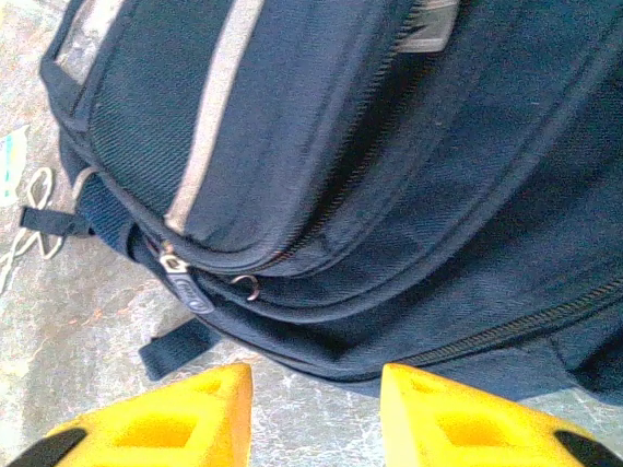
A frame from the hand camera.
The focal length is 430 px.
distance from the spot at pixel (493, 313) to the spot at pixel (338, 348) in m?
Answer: I'd say 0.056 m.
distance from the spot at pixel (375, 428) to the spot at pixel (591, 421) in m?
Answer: I'd say 0.099 m.
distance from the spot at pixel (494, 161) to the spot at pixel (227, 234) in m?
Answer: I'd say 0.085 m.
